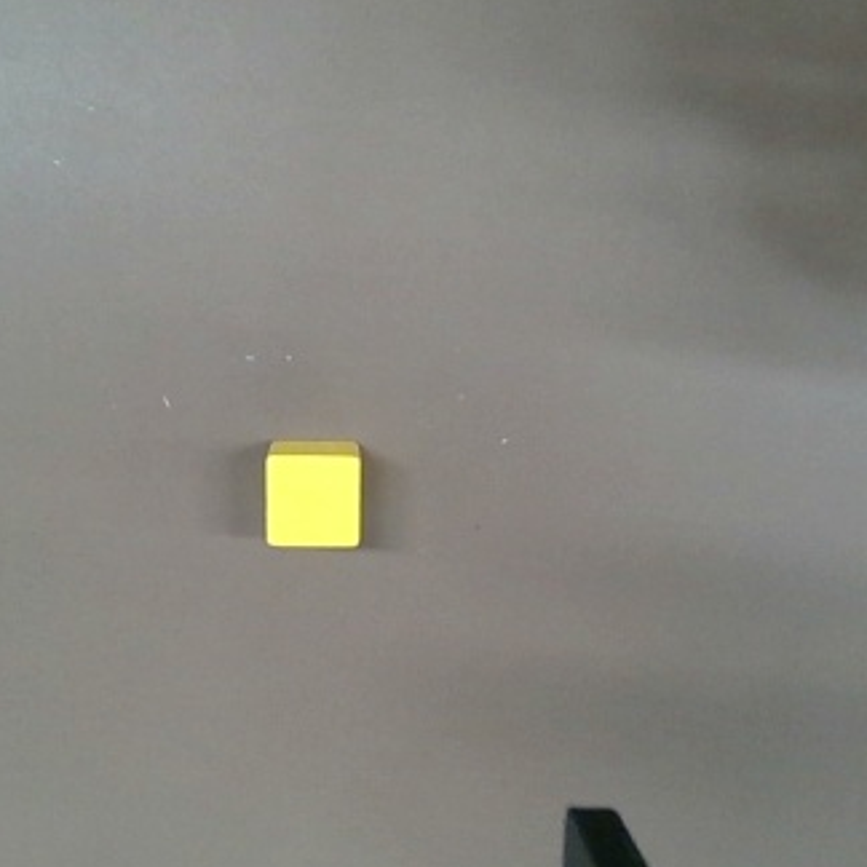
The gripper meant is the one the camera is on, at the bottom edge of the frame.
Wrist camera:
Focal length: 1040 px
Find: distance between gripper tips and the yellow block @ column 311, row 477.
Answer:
Around 386 millimeters.
